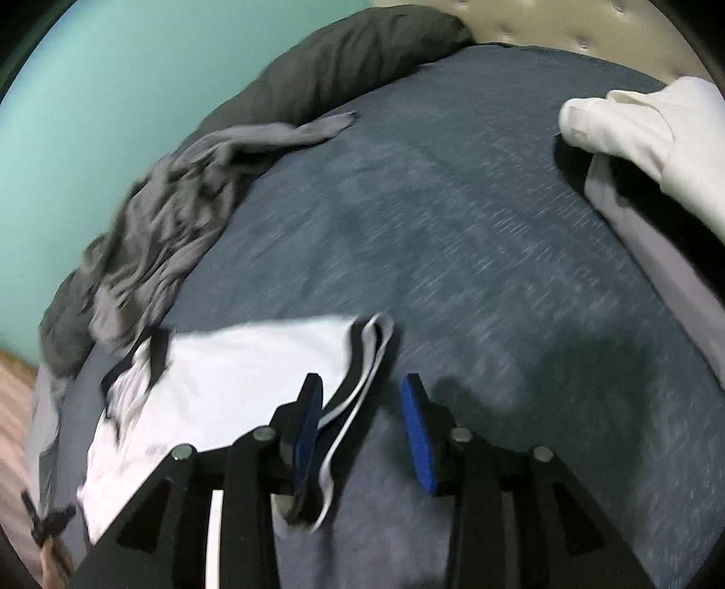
Depth estimate for point (274,127), please. A rough figure will do. 44cm
Which object lies further away from the lens, point (425,278) or point (347,411)? point (425,278)
Which is farther away in this picture, point (292,238) or point (425,181)? point (292,238)
Checking: how far is point (576,190) from my camera right now? A rough figure will do. 16cm
